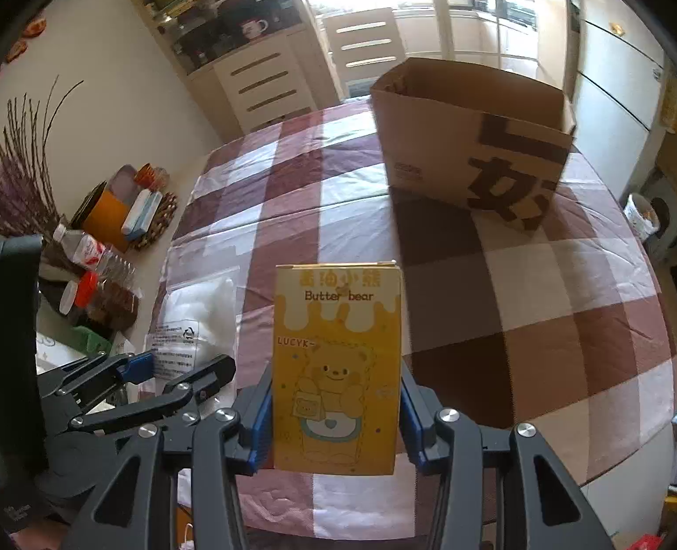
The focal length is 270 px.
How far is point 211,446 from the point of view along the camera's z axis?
0.192ft

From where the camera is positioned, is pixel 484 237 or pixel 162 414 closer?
pixel 162 414

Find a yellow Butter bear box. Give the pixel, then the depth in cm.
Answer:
[336,365], 8.9 cm

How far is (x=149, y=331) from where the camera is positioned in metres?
0.387

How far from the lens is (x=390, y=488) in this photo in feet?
0.669

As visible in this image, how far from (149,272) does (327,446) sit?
549 millimetres

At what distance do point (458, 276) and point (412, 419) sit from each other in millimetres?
252

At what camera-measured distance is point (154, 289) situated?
43.3 cm

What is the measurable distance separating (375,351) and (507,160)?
25.6 centimetres

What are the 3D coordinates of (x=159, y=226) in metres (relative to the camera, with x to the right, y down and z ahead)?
(-0.403, -0.115, 0.507)

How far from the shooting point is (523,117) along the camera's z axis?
267 mm

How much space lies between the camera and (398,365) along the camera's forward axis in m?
0.087

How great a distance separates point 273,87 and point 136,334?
1137mm

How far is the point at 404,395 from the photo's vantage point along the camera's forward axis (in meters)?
0.089

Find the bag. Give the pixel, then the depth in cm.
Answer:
(196, 321), 14.6 cm

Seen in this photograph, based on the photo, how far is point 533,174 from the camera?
0.709ft

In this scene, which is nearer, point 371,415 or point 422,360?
point 371,415

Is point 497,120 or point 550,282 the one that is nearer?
point 497,120

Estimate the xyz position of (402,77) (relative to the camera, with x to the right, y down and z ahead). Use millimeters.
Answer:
(88, -274, 291)
